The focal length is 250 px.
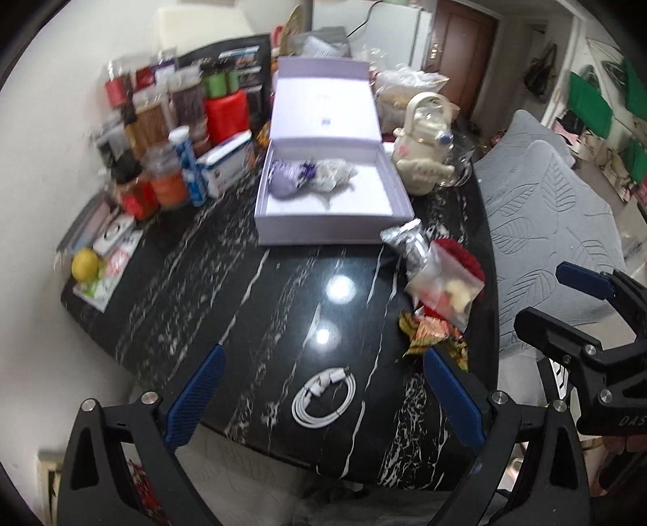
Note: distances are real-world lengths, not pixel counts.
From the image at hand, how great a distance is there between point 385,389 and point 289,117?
0.508m

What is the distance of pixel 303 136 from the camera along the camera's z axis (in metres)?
0.430

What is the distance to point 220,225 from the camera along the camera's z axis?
0.375 meters

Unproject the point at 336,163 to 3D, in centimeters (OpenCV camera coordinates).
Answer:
(2.4, -19.1, 40.0)

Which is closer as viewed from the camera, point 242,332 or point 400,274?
point 242,332

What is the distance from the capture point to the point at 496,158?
2.399ft

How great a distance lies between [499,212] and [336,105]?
0.454 meters

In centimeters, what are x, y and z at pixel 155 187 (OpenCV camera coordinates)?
(-29.5, -15.3, 34.7)

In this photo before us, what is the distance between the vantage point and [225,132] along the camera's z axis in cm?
40.3

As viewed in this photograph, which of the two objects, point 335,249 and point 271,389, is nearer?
point 271,389

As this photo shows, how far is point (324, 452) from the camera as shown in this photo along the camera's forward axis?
21.5 cm

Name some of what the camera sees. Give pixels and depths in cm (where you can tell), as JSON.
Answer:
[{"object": "open lilac box", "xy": [332, 230], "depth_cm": 34.2}, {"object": "pale grey pouch", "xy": [333, 178], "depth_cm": 38.1}, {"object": "coiled white cable", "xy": [323, 398]}, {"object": "purple pouch", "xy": [285, 182], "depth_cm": 39.0}, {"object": "table", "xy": [251, 307], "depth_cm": 30.4}]

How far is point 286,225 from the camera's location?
1.080 ft

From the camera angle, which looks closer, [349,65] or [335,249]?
[335,249]

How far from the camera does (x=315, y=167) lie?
1.302ft

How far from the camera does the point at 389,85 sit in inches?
17.62

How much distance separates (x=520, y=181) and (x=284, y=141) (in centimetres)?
54.5

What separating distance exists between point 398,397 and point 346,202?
1.021ft
